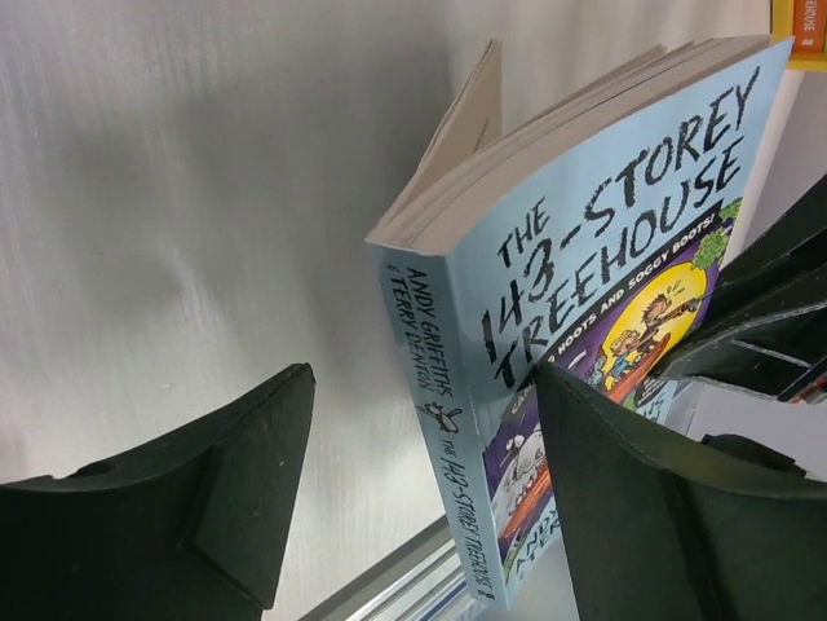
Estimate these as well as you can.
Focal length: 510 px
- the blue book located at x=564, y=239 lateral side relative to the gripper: Right.
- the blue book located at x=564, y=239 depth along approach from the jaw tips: 15 mm.
